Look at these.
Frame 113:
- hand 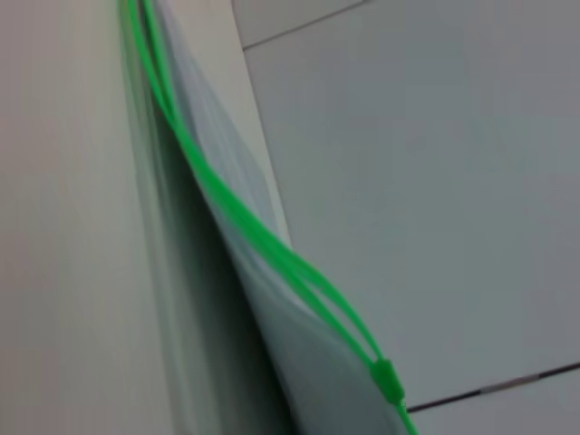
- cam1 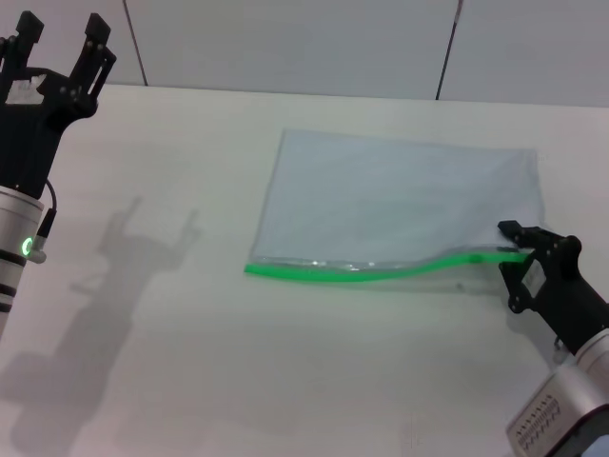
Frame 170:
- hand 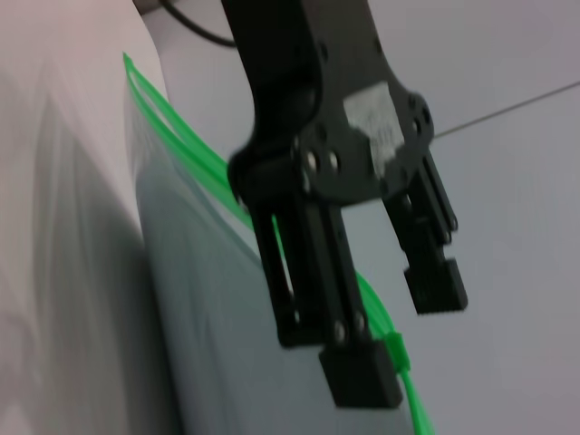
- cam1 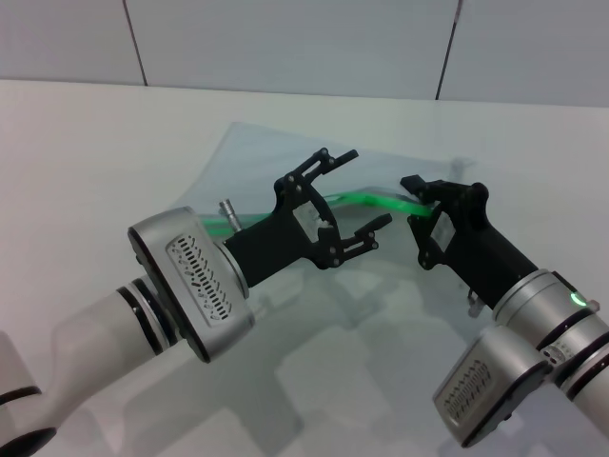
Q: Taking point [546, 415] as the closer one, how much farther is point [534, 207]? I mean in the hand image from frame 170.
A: 76 mm
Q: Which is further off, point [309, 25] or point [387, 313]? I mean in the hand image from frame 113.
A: point [309, 25]
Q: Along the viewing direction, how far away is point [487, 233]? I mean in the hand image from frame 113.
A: 437 mm
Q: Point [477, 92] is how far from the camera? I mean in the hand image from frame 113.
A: 480 mm
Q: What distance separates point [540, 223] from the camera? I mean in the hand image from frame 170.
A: 465 mm
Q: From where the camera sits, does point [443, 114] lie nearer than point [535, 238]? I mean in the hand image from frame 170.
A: no
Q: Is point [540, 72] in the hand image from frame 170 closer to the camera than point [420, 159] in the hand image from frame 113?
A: no
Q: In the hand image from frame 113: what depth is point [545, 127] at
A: 462 mm
